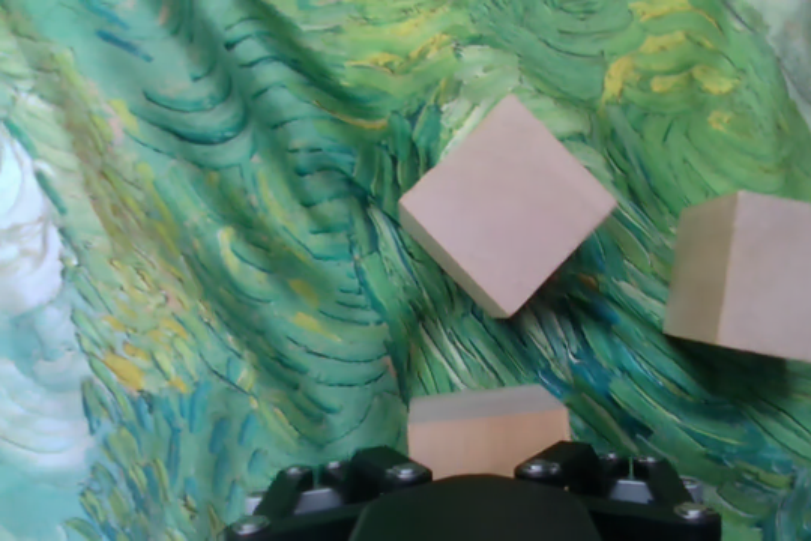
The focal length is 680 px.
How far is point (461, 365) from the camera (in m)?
0.29
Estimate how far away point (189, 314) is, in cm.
28.4
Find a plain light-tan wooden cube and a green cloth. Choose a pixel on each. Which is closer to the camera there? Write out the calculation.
Plain light-tan wooden cube: pixel (775, 256), depth ~ 24.6 cm
Green cloth: pixel (232, 125), depth ~ 28.6 cm
Compare the depths: 24.6 < 28.6
Closer: plain light-tan wooden cube
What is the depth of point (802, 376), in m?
0.29
